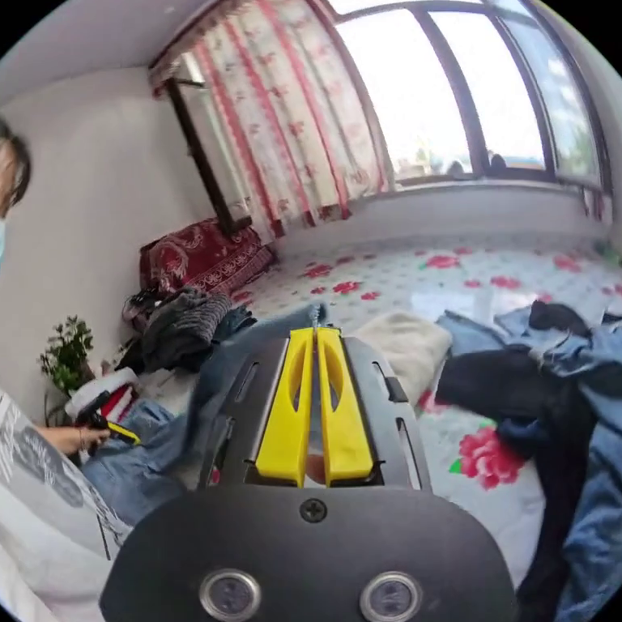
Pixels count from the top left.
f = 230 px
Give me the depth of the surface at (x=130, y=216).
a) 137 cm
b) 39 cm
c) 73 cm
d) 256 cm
a
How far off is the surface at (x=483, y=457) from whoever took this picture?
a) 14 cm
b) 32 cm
b
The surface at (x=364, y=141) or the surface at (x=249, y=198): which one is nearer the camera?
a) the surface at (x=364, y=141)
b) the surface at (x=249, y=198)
a
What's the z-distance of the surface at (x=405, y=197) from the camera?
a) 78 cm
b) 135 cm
b
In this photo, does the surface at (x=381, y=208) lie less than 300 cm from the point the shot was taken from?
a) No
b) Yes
b
